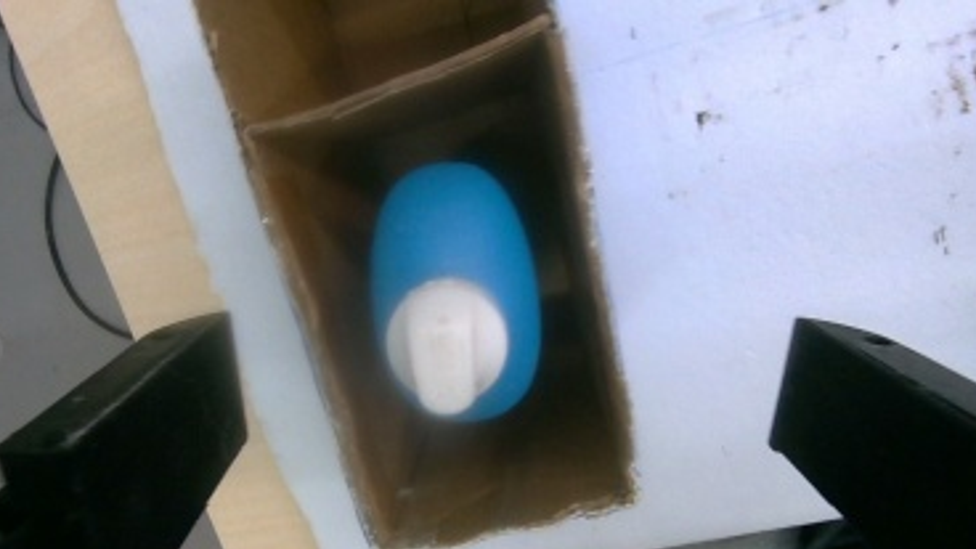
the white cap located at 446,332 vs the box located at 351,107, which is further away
The box lies farther out.
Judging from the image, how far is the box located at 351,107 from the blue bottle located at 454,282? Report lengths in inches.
Close to 2.5 in.
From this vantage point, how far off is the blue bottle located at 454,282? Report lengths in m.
Somewhere near 0.154 m.
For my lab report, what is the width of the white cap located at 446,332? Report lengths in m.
About 0.031 m across.
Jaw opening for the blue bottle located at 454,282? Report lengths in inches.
Just about 2.0 in.
